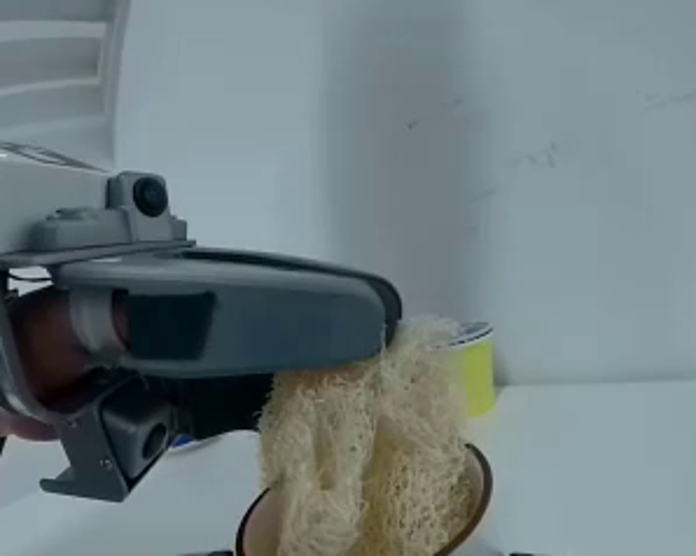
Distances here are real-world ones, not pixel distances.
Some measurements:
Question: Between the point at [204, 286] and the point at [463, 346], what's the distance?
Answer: 10.4 inches

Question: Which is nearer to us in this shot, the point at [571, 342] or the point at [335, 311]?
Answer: The point at [335, 311]

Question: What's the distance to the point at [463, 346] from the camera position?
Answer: 12.1 inches

